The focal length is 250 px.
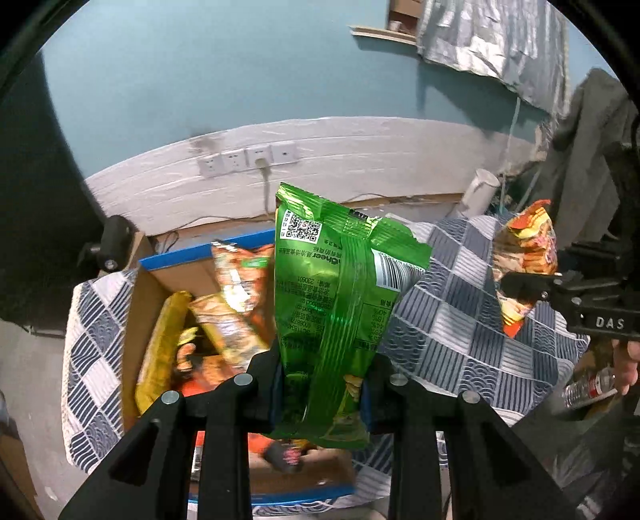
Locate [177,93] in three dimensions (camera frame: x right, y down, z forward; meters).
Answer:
(-0.409, -0.510, 0.485)

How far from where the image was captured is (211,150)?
677mm

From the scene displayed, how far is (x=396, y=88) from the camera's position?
60.5 centimetres

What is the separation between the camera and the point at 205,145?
2.156ft

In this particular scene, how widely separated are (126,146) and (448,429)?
959mm

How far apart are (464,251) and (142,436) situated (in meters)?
0.523

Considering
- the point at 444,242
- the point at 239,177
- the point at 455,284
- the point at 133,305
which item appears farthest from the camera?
the point at 239,177

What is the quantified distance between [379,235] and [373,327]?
3.0cm

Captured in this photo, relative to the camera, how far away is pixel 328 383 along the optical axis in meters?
0.083

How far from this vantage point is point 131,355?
0.214 m

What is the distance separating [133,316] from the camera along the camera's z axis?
0.797ft

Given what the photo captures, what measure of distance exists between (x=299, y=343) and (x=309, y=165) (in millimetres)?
832

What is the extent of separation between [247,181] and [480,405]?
2.920 ft

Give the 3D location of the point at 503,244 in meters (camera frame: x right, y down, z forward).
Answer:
(0.132, -0.018, 0.138)

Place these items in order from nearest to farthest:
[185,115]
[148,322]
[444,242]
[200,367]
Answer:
[200,367] < [148,322] < [444,242] < [185,115]

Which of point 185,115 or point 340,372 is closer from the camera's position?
point 340,372

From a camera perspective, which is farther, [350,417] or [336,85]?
[336,85]

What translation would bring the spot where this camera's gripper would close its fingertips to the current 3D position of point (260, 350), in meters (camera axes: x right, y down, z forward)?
(-0.055, 0.041, 0.087)

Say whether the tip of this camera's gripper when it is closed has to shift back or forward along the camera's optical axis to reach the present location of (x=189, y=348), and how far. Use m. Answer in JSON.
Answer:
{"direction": "forward", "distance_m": 0.132}

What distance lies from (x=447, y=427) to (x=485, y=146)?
3.940ft

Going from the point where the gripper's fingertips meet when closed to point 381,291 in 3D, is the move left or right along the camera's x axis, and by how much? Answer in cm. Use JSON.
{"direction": "right", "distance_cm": 2.0}

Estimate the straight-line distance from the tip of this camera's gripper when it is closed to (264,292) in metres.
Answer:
0.170

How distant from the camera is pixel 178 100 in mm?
503

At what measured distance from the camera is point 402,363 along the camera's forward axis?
305 millimetres

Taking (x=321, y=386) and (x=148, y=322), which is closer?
(x=321, y=386)

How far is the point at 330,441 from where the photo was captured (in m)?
0.096

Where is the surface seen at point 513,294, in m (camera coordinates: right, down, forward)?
(0.140, 0.018, 0.135)
